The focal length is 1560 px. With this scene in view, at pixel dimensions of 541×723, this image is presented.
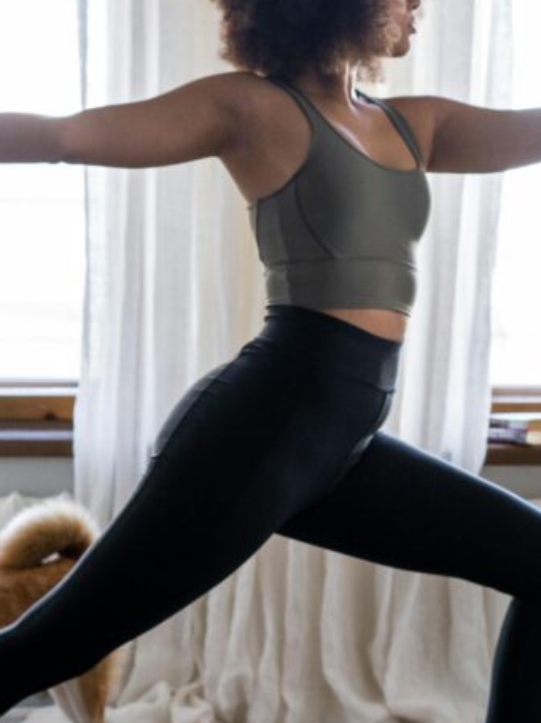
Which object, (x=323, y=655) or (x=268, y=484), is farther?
(x=323, y=655)

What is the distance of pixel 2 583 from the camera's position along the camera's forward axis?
2797 millimetres

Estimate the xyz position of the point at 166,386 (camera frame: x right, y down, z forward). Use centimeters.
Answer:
(-22, 5, 324)

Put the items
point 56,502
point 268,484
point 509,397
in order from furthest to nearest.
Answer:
point 509,397 → point 56,502 → point 268,484

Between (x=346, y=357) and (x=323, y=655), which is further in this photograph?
(x=323, y=655)

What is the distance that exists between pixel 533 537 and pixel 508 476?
1207 mm

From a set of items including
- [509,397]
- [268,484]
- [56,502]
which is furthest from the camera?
[509,397]

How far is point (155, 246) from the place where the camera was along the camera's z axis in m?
3.23

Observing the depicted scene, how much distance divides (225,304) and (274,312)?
115 centimetres

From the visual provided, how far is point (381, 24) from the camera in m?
2.07

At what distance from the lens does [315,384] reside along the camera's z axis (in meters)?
2.03

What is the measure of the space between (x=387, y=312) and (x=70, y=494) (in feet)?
4.85

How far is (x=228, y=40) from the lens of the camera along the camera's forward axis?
2124mm

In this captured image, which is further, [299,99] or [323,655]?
[323,655]

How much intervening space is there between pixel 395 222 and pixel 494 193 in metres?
1.20

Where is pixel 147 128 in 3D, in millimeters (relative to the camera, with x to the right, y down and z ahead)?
(-155, -293, 1974)

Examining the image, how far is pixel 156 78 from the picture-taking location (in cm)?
319

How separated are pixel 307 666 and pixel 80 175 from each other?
1194 millimetres

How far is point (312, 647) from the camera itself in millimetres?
3279

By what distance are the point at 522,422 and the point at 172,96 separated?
152 cm

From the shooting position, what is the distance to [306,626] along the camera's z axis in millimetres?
3258

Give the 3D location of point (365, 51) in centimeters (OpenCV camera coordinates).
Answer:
(13, -41, 208)

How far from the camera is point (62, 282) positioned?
3.59 metres
